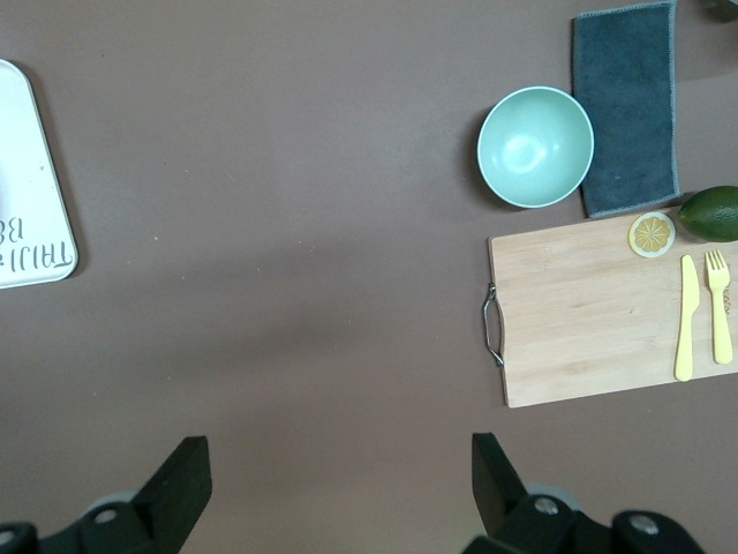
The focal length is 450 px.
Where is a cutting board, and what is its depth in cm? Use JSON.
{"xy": [590, 311], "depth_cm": 58.5}
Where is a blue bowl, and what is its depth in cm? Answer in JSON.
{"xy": [536, 137], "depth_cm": 54.2}
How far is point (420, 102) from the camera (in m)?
0.544
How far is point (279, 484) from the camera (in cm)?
63.7
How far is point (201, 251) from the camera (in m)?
0.573
